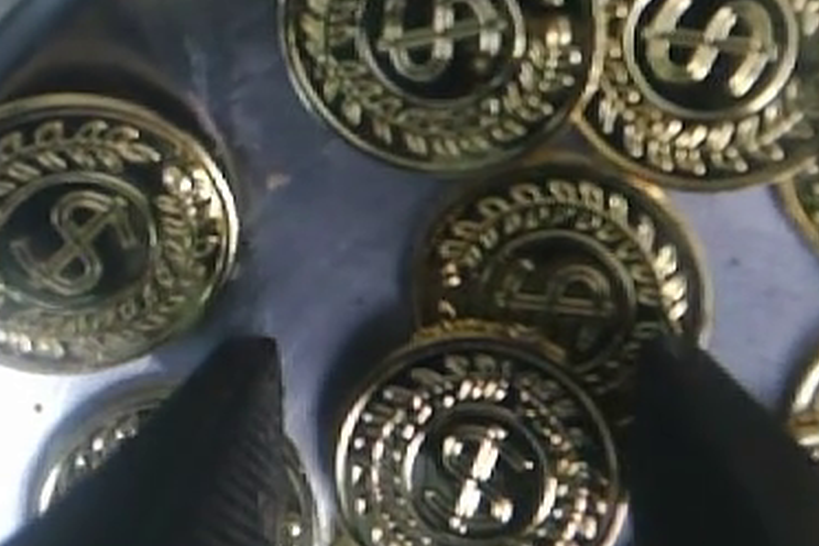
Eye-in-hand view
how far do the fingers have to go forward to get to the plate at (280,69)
0.9 cm

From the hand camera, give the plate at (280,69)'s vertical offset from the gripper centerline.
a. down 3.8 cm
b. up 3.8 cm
b

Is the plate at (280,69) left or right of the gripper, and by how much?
Left 2.0 cm

